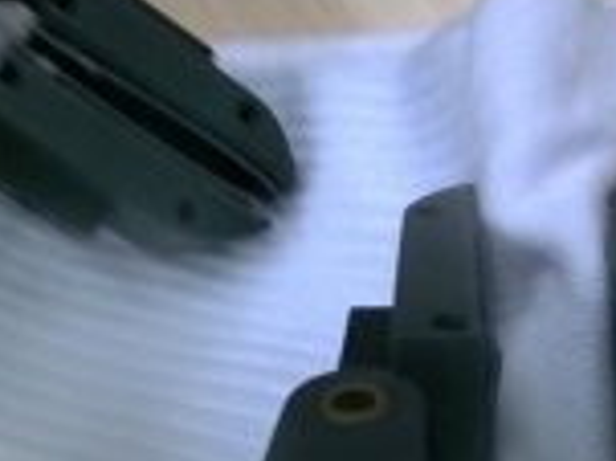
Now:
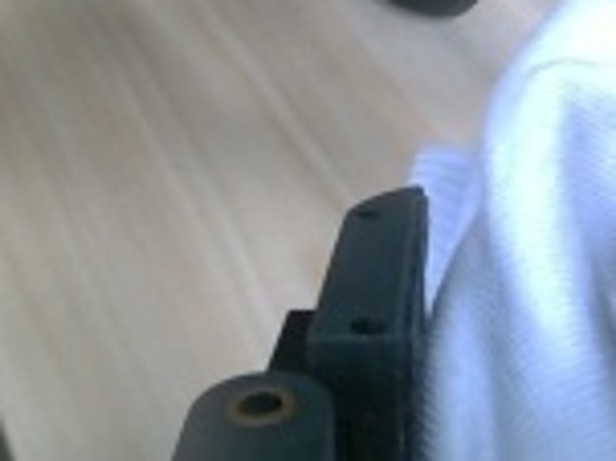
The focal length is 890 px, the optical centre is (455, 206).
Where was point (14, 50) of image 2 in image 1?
out of view
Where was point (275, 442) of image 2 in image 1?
on the gripper
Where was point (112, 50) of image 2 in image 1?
out of view
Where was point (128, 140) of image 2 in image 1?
out of view
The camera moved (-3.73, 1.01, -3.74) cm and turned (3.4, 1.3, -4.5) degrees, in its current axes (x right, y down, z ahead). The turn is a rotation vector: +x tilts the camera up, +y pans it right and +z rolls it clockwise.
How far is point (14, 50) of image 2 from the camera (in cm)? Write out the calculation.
Match in image 1: out of view, so can't triangulate
Depth by eye ≈ 23.3 cm
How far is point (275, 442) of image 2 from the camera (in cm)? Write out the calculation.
Match in image 1: it moves with the camera, so can't triangulate
Depth by eye ≈ 6.5 cm
